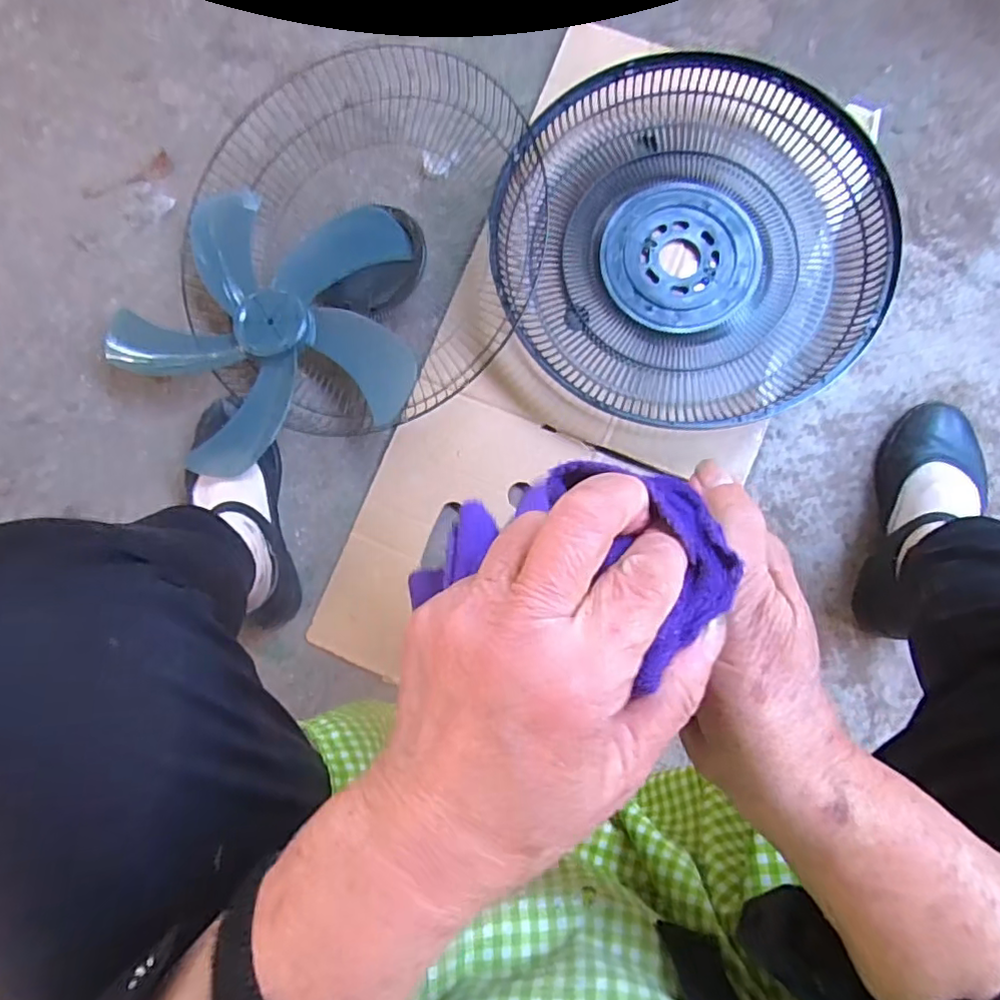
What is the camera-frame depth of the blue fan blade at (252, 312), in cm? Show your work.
Edge pixels: (103, 349), (413, 351)
Actual size parallel to the image plane ≈ 33.4 cm
Size in pixels = √((413 − 103)² + (351 − 349)²) = 310 px
Focal length ≈ 610 px
Distance = focal length × actual size / size in pixels = 610 × 33.4 / 310 = 65.7 cm
